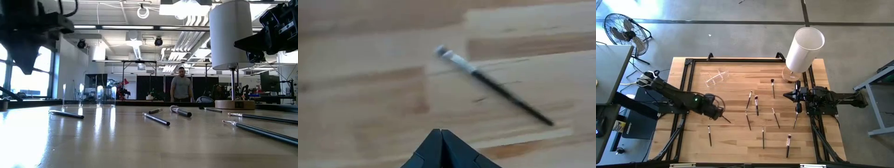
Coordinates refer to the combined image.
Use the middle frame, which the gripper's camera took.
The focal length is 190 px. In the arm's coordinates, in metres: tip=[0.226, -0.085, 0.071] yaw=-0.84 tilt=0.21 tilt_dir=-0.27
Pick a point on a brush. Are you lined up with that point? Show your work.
Brush: pixel (488, 84)
Where the gripper would land: (423, 109)
Error right in the image ≈ 0.062 m
Error up in the image ≈ 0.023 m
Image right, in the arm's axes = (cos(yaw), sin(yaw)) = (cos(-0.84), sin(-0.84)) = (0.667, -0.745)
Image up, in the arm's axes = (-sin(yaw), cos(yaw)) = (0.745, 0.667)
Move = error right × image right + error up × image up = 0.062 × (0.667, -0.745) + 0.023 × (0.745, 0.667) = (0.058, -0.031) m
Goal = tip + move = (0.226, -0.085) + (0.058, -0.031) = (0.284, -0.116) m
Length of the move = √(0.058² + (-0.031)²) = 0.066 m
Lined up (within 0.02 m)? 0.066 ≥ 0.02, so no
